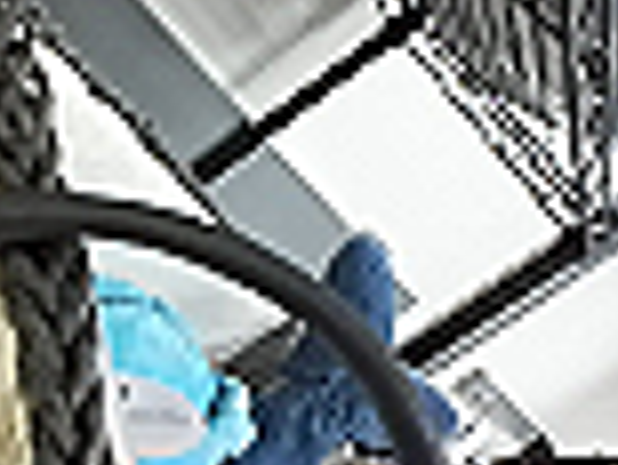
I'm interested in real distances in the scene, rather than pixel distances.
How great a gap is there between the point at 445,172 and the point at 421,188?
0.161 feet

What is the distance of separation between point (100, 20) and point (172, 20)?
11.1 cm

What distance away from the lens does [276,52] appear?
84.4cm

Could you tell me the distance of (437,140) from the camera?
1.14 metres

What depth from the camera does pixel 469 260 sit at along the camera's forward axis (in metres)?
1.61

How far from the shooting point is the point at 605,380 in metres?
3.76

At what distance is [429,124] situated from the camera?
1086mm

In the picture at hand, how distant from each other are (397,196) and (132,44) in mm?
638

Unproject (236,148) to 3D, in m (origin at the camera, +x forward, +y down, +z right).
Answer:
(0.838, -0.099, -0.085)

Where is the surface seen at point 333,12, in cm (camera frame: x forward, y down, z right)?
(83.6, -25.8, 2.8)

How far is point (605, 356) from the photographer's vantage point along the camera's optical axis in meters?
3.33

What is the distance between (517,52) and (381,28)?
1.043 ft

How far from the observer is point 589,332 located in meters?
2.85

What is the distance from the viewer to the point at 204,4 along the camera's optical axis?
0.74 m

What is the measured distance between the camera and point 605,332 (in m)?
2.99

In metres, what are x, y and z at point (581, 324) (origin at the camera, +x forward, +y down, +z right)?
(2.669, 0.338, 0.997)

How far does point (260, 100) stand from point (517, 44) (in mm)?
433
